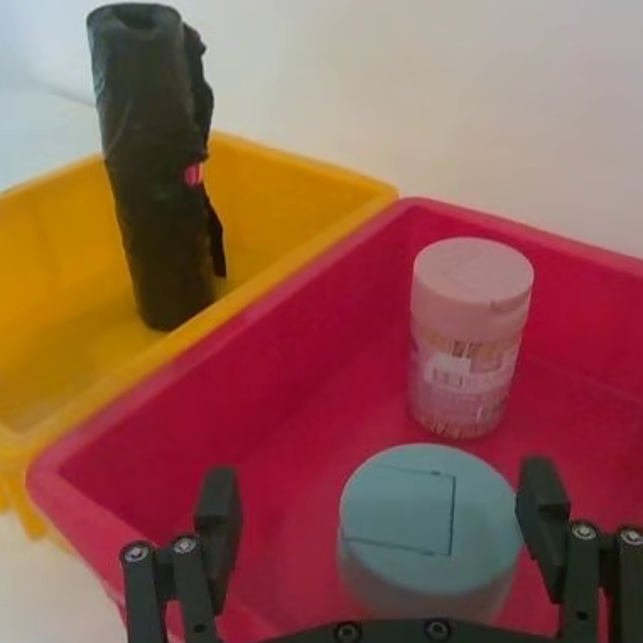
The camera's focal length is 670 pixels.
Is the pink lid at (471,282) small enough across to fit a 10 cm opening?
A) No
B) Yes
B)
